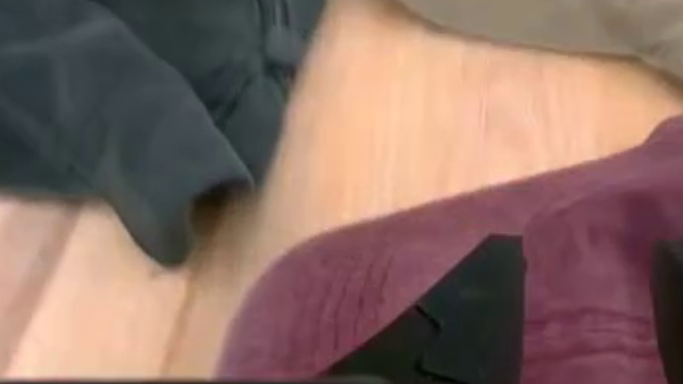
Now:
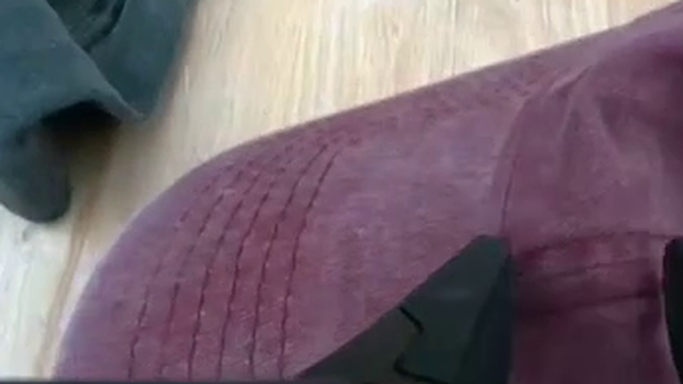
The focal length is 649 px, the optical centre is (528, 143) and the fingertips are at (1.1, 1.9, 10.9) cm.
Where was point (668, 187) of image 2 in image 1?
[629, 282]
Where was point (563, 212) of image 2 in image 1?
[560, 296]
